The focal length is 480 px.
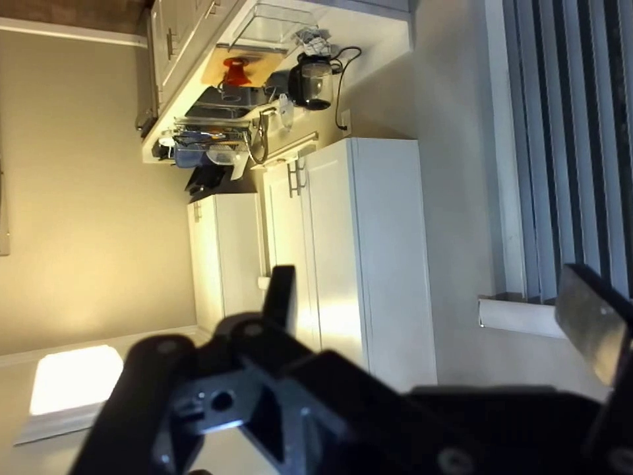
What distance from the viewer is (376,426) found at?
0.079 meters

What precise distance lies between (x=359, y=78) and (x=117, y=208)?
2351 millimetres

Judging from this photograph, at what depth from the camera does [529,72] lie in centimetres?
144.5

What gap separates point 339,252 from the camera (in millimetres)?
2109

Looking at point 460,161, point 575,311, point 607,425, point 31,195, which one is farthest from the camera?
point 31,195

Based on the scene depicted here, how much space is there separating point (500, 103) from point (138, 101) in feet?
10.333

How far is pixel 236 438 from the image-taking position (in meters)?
2.093

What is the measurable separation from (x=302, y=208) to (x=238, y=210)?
1.516 meters

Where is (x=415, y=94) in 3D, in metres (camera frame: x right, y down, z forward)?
(0.420, -0.608, 2.041)

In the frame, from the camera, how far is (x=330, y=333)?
2263 millimetres

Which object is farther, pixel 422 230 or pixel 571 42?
pixel 422 230

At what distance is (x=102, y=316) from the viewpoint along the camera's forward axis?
380.7cm

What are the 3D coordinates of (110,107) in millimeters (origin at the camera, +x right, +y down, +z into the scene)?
(-1581, -998, 3813)

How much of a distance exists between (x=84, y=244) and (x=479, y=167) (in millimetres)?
3075

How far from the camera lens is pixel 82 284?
3.728 meters

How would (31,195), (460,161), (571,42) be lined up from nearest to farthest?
(571,42), (460,161), (31,195)

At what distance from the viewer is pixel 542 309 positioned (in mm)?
1561

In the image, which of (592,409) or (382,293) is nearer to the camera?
(592,409)

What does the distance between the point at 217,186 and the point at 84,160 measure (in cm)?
100.7

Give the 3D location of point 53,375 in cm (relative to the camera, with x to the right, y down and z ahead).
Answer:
(-152.6, 80.4, 289.3)

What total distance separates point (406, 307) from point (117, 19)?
3.108 m

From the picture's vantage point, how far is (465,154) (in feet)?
5.984
